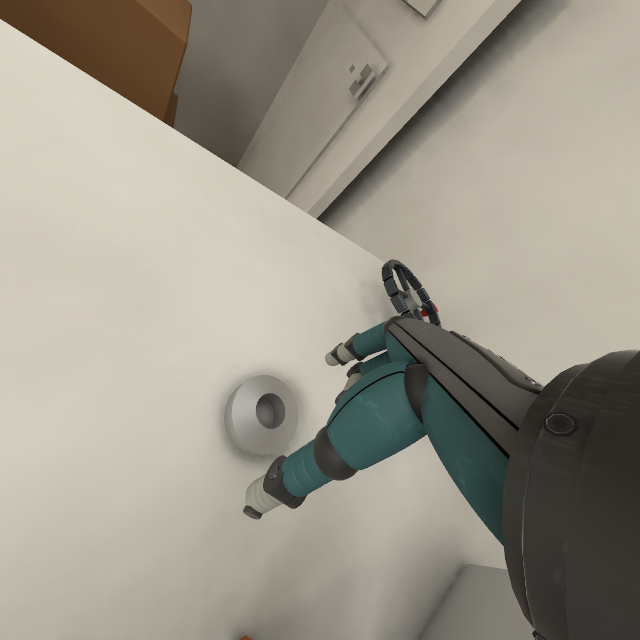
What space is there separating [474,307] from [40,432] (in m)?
0.720

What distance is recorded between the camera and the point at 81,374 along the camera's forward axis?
0.417 feet

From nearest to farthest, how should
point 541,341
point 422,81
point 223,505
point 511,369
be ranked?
point 511,369, point 223,505, point 541,341, point 422,81

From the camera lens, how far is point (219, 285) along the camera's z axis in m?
0.214

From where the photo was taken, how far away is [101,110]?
214mm

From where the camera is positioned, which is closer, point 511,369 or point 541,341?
point 511,369

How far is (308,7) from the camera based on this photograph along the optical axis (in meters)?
1.266

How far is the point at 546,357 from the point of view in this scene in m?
0.492

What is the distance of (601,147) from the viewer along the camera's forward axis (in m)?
0.489

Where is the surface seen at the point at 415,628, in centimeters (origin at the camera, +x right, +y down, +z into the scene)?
(7.6, 24.5, 19.0)

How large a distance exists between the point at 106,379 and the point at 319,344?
181mm

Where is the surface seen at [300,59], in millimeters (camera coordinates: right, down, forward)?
(-99, -1328, 1220)

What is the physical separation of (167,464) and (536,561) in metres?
0.161

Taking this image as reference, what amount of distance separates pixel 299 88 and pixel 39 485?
5.131 ft

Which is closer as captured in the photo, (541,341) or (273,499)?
(273,499)

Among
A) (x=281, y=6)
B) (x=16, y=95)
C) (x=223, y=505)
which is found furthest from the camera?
(x=281, y=6)

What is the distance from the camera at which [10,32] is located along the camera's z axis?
0.189 meters

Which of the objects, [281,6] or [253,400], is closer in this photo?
[253,400]

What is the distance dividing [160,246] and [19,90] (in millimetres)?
141

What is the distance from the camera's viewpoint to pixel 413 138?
2.730ft

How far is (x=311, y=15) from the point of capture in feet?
4.239

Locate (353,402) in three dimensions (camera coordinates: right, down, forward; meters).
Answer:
(0.011, 0.027, 0.079)

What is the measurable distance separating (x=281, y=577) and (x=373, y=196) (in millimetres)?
1024
